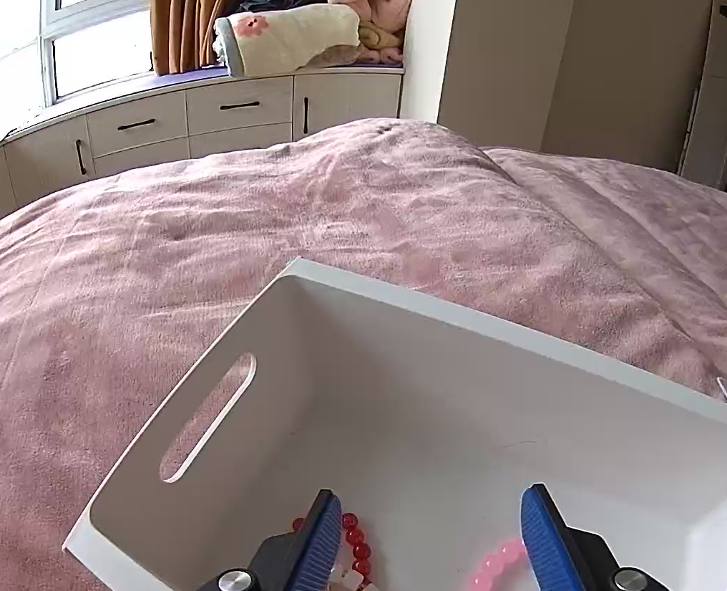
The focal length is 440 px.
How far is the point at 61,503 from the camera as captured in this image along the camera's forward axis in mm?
211

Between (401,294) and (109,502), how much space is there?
164mm

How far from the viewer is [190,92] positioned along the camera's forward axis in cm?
126.8

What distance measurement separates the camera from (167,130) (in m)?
1.314

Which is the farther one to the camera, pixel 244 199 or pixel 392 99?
pixel 392 99

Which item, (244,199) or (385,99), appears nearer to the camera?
(244,199)

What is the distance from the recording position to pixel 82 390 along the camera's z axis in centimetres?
28.0

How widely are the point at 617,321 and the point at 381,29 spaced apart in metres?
1.467

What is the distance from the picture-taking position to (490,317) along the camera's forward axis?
0.658 feet

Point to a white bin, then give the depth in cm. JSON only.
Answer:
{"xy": [423, 338], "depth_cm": 21.3}

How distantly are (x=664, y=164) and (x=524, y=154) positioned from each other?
1355 mm

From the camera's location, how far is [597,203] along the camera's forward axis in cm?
57.9

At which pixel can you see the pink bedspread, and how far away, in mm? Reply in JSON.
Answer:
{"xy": [137, 295], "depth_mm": 366}

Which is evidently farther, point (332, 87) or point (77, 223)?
point (332, 87)

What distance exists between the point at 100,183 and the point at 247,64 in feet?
2.907

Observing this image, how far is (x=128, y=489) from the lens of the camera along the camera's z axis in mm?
153

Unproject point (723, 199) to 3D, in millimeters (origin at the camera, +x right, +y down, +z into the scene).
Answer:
(898, -309, 841)

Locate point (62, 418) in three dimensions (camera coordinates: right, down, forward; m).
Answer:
(-0.228, 0.075, 0.263)

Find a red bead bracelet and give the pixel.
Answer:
(360, 556)

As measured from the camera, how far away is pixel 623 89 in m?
1.339
